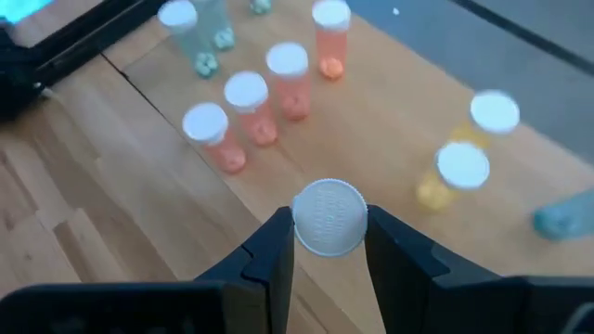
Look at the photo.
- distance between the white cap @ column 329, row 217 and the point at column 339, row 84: 19 centimeters
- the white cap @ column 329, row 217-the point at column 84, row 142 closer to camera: The white cap @ column 329, row 217
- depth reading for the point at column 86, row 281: 36 centimeters
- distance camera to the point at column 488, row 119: 17 centimeters
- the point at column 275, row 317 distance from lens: 7 centimeters
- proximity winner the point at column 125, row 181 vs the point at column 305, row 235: The point at column 305, row 235
